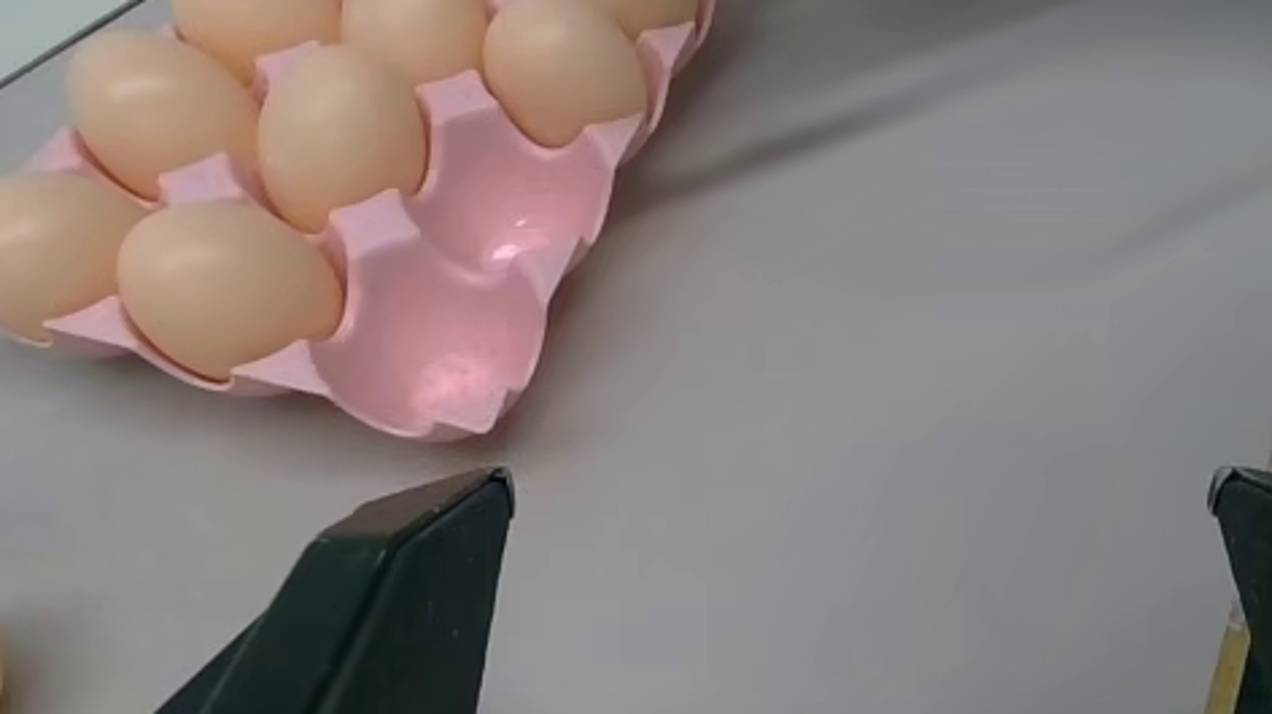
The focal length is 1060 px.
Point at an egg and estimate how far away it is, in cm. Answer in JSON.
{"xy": [222, 286], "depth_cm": 21.6}
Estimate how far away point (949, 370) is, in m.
0.258
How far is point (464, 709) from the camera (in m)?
0.088
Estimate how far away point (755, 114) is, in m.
0.316
